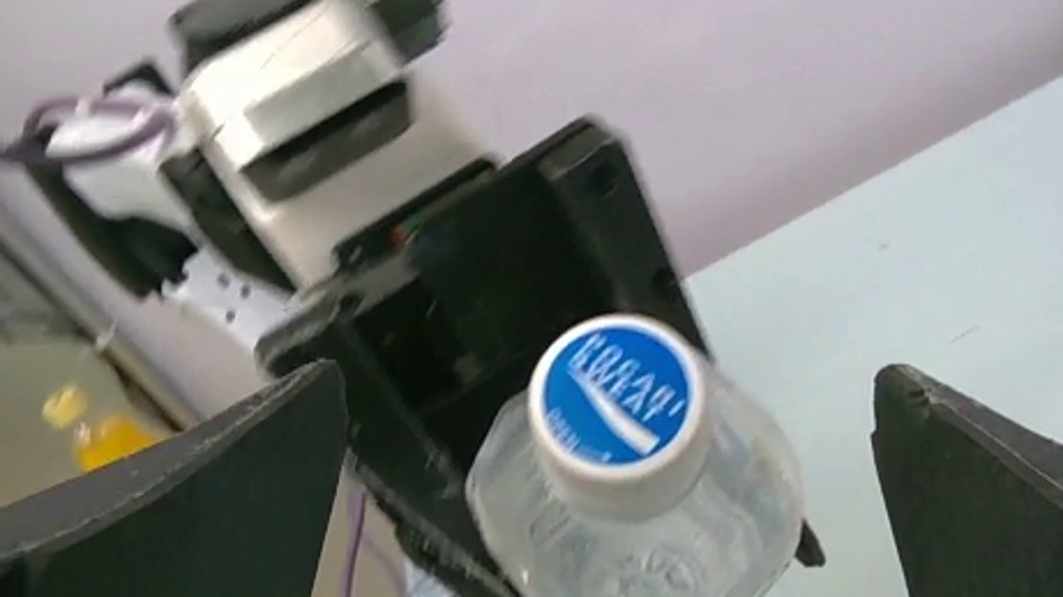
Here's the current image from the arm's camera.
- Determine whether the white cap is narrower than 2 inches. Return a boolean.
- True
